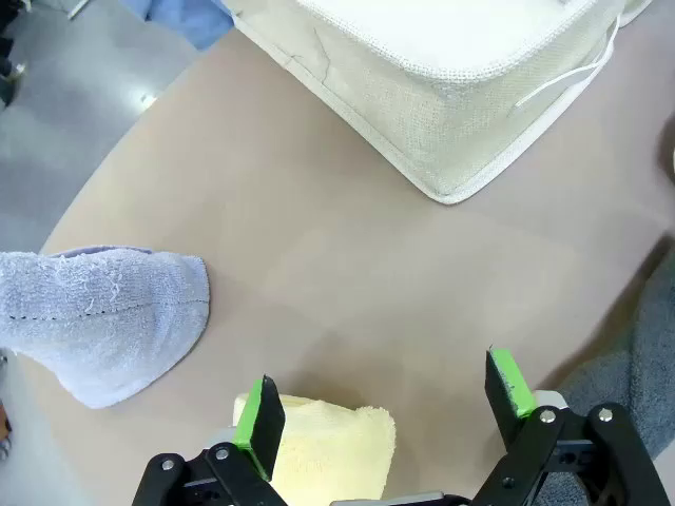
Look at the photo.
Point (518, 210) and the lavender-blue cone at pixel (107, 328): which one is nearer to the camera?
lavender-blue cone at pixel (107, 328)
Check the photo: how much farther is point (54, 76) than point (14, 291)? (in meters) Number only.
1.65
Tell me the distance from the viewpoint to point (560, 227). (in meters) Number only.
0.22
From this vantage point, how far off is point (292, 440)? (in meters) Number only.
0.18
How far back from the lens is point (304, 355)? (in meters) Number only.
0.26
